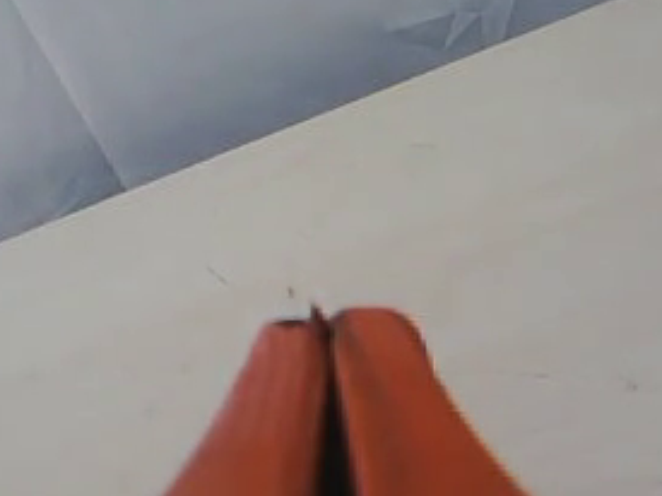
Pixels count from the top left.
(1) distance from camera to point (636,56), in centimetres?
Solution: 61.5 centimetres
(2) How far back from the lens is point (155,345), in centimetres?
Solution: 56.4 centimetres
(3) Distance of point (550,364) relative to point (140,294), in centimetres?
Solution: 23.8 centimetres
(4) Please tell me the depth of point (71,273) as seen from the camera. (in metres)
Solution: 0.660 metres
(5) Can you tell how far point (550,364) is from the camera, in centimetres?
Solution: 45.2 centimetres
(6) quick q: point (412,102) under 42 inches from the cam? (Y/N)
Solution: Y
